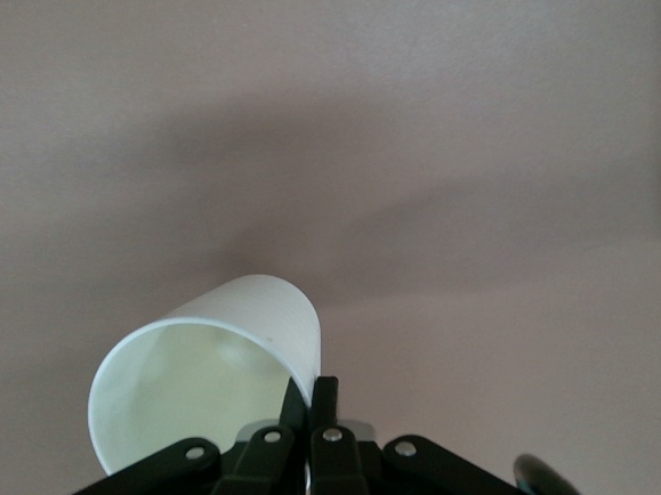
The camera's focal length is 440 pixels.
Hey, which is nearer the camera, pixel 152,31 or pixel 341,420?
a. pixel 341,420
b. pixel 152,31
b
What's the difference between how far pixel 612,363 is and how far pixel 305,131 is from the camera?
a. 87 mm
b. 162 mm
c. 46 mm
c
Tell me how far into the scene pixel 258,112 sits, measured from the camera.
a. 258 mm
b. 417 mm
a
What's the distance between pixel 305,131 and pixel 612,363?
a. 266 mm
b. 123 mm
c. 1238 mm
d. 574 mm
a
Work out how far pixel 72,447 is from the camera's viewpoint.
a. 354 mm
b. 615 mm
a
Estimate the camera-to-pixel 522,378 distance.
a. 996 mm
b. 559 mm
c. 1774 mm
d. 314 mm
d
